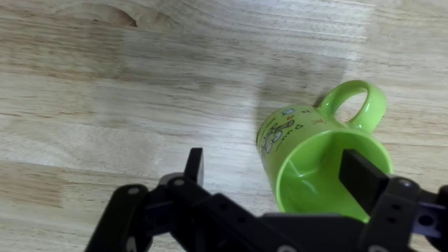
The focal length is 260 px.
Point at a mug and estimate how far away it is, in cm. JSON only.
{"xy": [303, 138], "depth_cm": 17.7}
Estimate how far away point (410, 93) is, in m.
0.27
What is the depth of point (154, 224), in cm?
11.3
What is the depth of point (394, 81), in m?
0.26
